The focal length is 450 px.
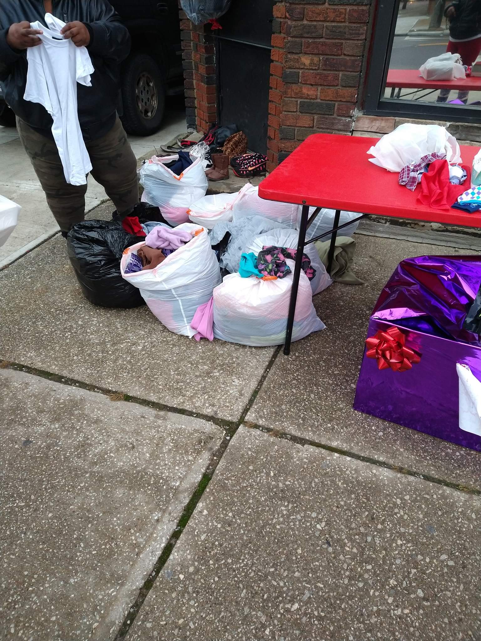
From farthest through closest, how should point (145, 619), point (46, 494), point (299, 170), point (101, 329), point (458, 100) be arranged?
point (458, 100)
point (101, 329)
point (299, 170)
point (46, 494)
point (145, 619)

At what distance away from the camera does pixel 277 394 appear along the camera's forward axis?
2.17 meters

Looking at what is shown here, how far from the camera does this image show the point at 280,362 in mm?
2354

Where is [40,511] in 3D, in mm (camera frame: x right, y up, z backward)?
(-756, -726, -1703)

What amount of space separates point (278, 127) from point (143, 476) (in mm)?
2935

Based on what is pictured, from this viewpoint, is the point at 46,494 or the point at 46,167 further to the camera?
the point at 46,167

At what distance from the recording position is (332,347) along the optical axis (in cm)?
245

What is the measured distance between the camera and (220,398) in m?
2.15

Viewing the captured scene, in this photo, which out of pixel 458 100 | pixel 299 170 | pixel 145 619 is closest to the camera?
pixel 145 619

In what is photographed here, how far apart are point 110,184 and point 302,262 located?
5.28 ft

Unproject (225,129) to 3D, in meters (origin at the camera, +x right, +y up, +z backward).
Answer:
(-0.15, 1.93, -4.54)

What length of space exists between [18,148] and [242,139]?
2.91 metres

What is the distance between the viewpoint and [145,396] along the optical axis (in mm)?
2176

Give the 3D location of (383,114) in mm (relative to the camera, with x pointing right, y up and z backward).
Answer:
(1003, 1447, -3148)

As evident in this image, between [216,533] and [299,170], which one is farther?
[299,170]

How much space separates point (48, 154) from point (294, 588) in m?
2.72

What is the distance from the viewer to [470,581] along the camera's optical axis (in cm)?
148

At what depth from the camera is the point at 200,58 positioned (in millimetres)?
4523

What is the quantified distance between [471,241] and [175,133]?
396cm

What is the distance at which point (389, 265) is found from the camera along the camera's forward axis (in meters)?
3.10

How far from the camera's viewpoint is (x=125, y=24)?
4.82 m

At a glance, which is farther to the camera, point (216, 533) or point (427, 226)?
point (427, 226)

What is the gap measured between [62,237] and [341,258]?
86.1 inches
